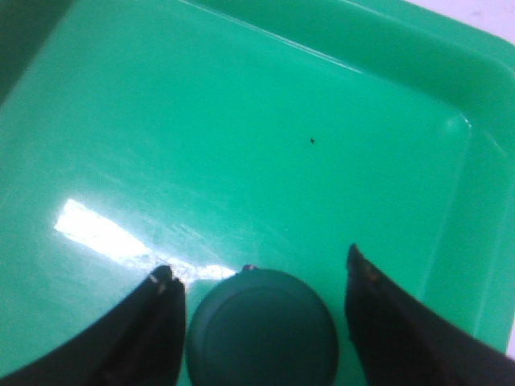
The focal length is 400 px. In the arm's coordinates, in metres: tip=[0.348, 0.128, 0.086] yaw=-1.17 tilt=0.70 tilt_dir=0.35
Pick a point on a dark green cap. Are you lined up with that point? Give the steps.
Dark green cap: at (261, 330)
Going straight down, the gripper lands at: (265, 292)
Offset right in the image ≈ -0.001 m
Offset up in the image ≈ -0.010 m
Image right, in the arm's axes = (cos(yaw), sin(yaw)) = (cos(-1.17), sin(-1.17)) = (0.390, -0.921)
Image up, in the arm's axes = (-sin(yaw), cos(yaw)) = (0.921, 0.390)
Move = offset right × image right + offset up × image up = -0.001 × (0.390, -0.921) + (-0.010) × (0.921, 0.390) = (-0.010, -0.003) m
Target = tip + move = (0.348, 0.128) + (-0.010, -0.003) = (0.338, 0.125) m
Length of the move = √((-0.010)² + (-0.003)²) = 0.010 m
Lined up (within 0.02 m)? 0.010 < 0.02, so yes
